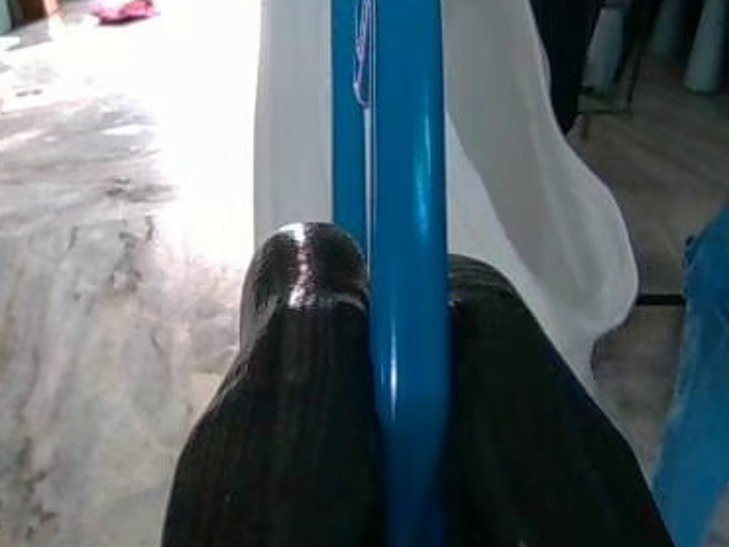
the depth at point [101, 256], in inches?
55.9 in
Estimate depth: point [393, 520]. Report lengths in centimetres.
6.4 cm
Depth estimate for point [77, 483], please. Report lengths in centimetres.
101.6 cm
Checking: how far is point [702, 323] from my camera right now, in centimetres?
78.9 cm
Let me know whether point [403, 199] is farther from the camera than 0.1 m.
no
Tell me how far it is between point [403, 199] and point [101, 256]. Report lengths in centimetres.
143.1 cm
